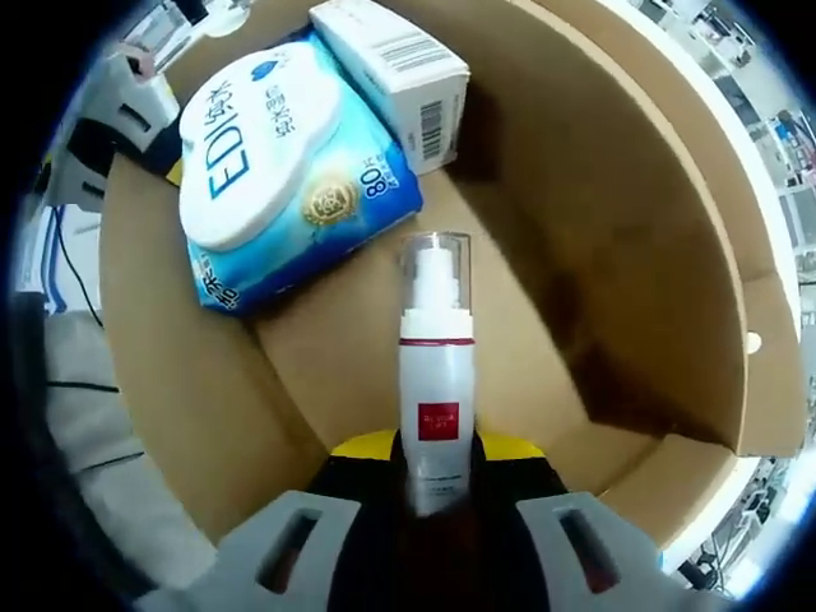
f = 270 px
> Taking the top-left corner as the origin, which would have the minimum y pixel coordinate, the bottle at (435, 383) or the wipes?
the wipes
> If the box at (612, 255) were pushed sideways toward the image's nearest edge, would it go right or left?
right
> To carry the bottle at (435, 383) over to the wipes, should the arm head toward the right side of the frame?
no
> Would the right arm have the shorter reach to the wipes, if arms stood at the photo's left and right edges?
no
> Of the wipes and the bottle at (435, 383), is the wipes the one that isn't nearer the camera?
no
> Leaving out the nearer of the bottle at (435, 383) and the wipes to the camera, is the wipes the one left?
no
